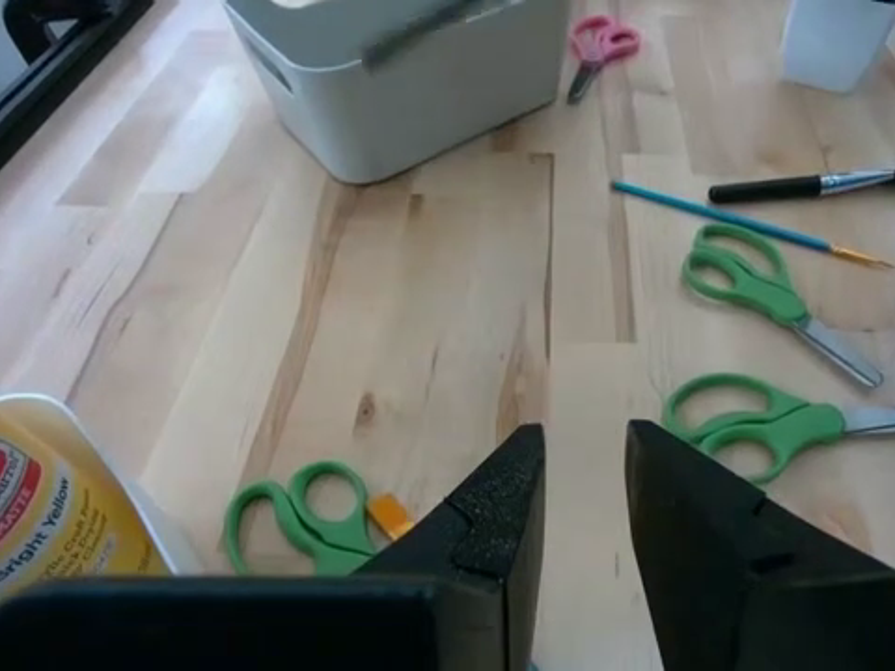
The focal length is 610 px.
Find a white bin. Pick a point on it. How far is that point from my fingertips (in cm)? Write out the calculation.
Where the fingertips would meet: at (586, 446), depth ~ 11.0 cm
White bin: at (373, 120), depth ~ 34.0 cm
Ahead = object depth - fingertip depth = 34.0 - 11.0 = 23.0 cm
Right of the fingertips ~ -9.9 cm
Down from the fingertips ~ -14.4 cm
Distance = sqrt(ahead**2 + right**2 + down**2) = sqrt(23.0**2 + (-9.9)**2 + (-14.4)**2) = 28.9 cm
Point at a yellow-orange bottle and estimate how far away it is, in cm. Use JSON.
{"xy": [34, 520], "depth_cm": 16.3}
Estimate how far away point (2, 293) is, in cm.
32.4
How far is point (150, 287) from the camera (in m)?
0.325
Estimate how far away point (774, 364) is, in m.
0.293
